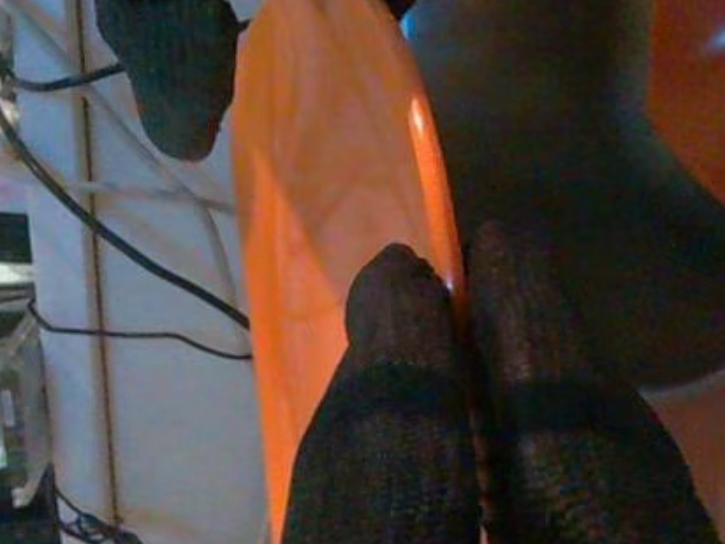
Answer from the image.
The distance between the lens and point x=29, y=108 is 47.9 cm.
The estimated depth of point x=150, y=370 from the camera is 56.6 cm.
For point x=275, y=80 versus point x=271, y=412, closer to the camera is point x=275, y=80.
From where the picture was taken, point x=113, y=215 is about 51.6 cm away.
